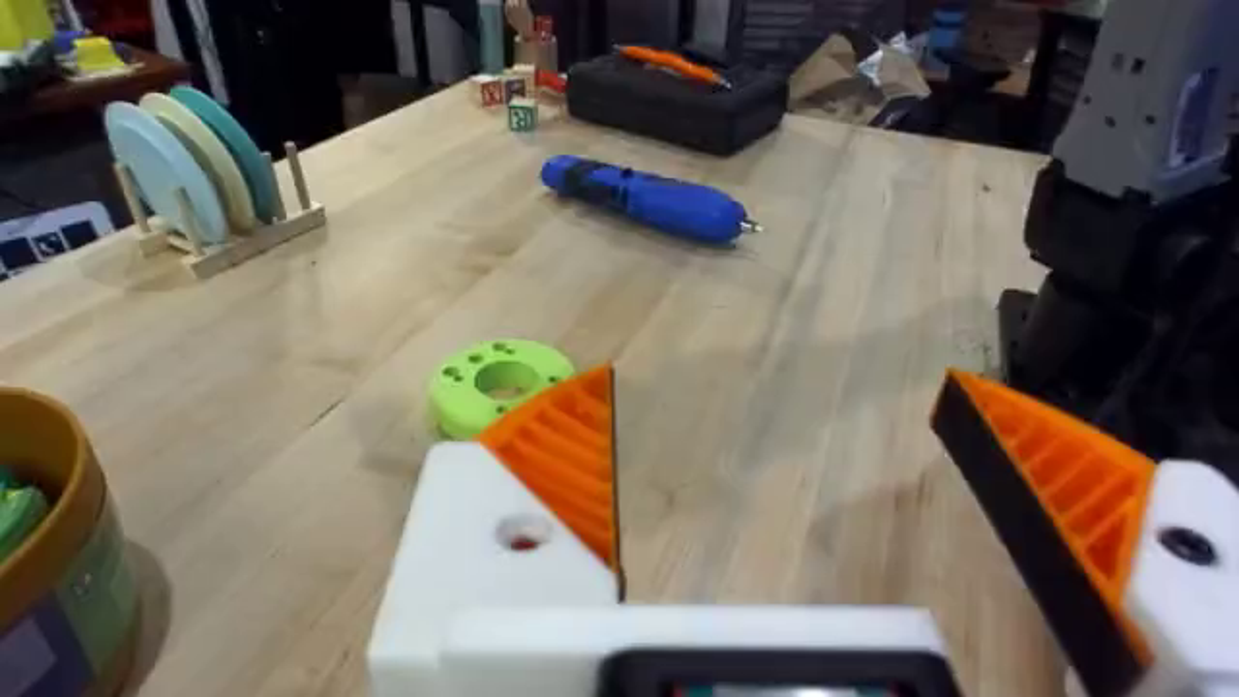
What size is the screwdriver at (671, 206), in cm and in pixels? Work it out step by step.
Real size ≈ 21.4 cm
Endpoints: (543, 174), (759, 228)
Size in pixels = √((759 − 543)² + (228 − 174)²) = 223 px
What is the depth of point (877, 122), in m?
1.572
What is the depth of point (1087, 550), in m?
0.149
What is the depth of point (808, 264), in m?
0.596
